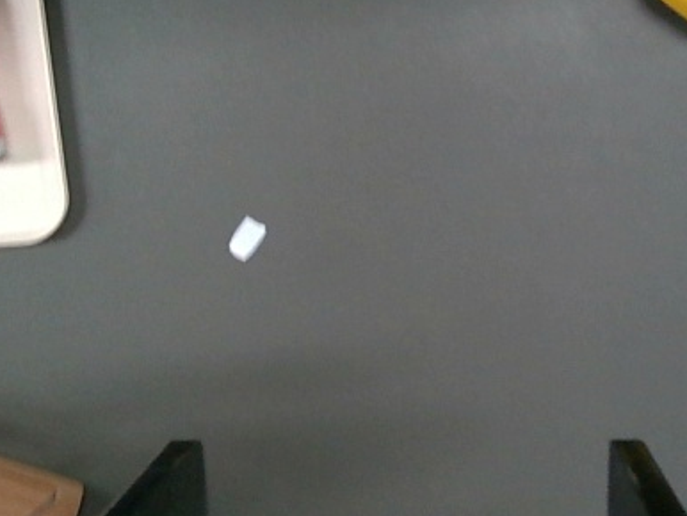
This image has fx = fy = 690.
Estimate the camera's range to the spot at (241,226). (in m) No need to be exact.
I'd say 0.54 m.
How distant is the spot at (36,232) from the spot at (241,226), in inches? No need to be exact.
Close to 6 in.
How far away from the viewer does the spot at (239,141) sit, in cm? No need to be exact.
53 cm from the camera.
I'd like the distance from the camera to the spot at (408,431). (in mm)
Roughly 544 mm from the viewpoint.
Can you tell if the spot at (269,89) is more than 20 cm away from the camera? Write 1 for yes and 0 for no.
1
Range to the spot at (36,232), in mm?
Around 555 mm.
